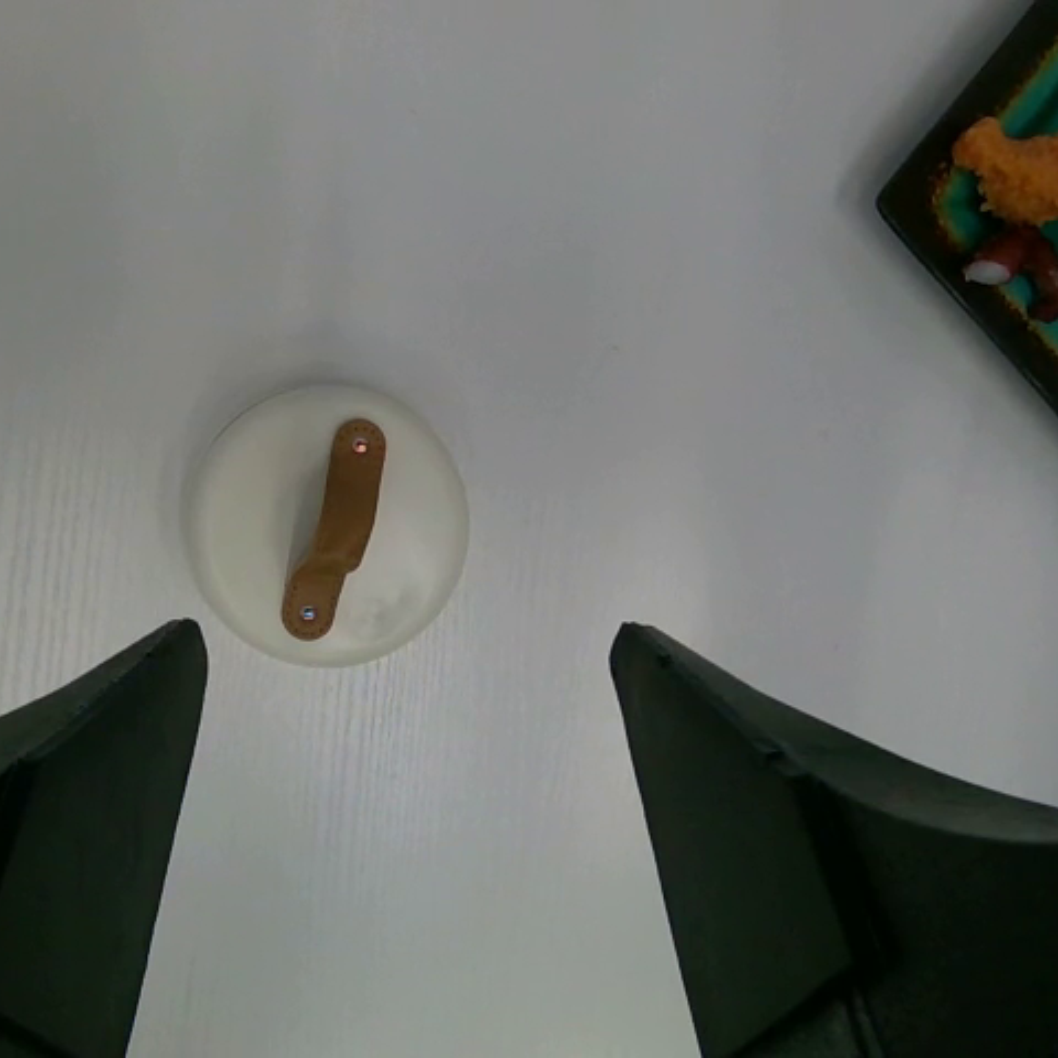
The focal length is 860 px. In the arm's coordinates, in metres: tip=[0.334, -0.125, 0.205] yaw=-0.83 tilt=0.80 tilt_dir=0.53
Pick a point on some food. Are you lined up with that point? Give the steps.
Food: at (1037, 181)
Spot straight below the gripper: (323, 551)
Gap right in the picture ≈ 0.284 m
Gap up in the picture ≈ 0.148 m
Picture right, in the arm's axes = (cos(yaw), sin(yaw)) = (cos(-0.83), sin(-0.83)) = (0.675, -0.738)
Picture up, in the arm's axes = (-sin(yaw), cos(yaw)) = (0.738, 0.675)
Move = gap right × picture right + gap up × picture up = 0.284 × (0.675, -0.738) + 0.148 × (0.738, 0.675) = (0.301, -0.110) m
Goal = tip + move = (0.334, -0.125) + (0.301, -0.110) = (0.635, -0.235) m
Length of the move = √(0.301² + (-0.110)²) = 0.320 m
Lined up (within 0.02 m)? 0.320 ≥ 0.02, so no
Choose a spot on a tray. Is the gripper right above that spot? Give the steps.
Tray: at (1052, 78)
Spot straight below the gripper: (323, 551)
Gap right in the picture ≈ 0.312 m
Gap up in the picture ≈ 0.200 m
Picture right, in the arm's axes = (cos(yaw), sin(yaw)) = (cos(-0.83), sin(-0.83)) = (0.675, -0.738)
Picture up, in the arm's axes = (-sin(yaw), cos(yaw)) = (0.738, 0.675)
Move = gap right × picture right + gap up × picture up = 0.312 × (0.675, -0.738) + 0.200 × (0.738, 0.675) = (0.358, -0.095) m
Goal = tip + move = (0.334, -0.125) + (0.358, -0.095) = (0.692, -0.220) m
Length of the move = √(0.358² + (-0.095)²) = 0.370 m
Lined up (within 0.02 m)? 0.370 ≥ 0.02, so no
